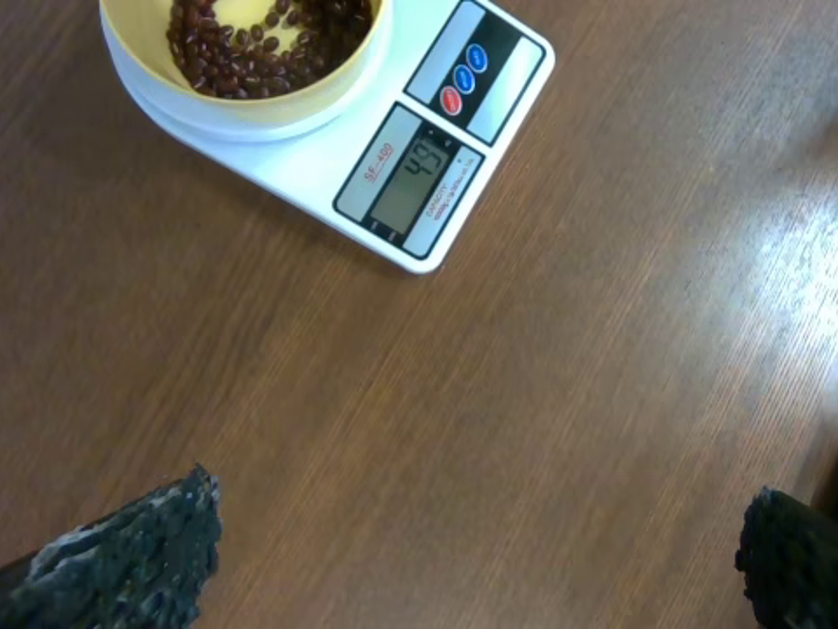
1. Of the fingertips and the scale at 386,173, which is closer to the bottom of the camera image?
the fingertips
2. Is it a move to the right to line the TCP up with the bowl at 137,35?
no
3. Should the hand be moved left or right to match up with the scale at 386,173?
left
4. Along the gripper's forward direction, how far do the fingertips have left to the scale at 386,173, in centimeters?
22.8 centimeters
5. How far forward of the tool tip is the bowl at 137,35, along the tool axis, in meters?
0.199 meters
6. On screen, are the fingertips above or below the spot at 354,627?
above
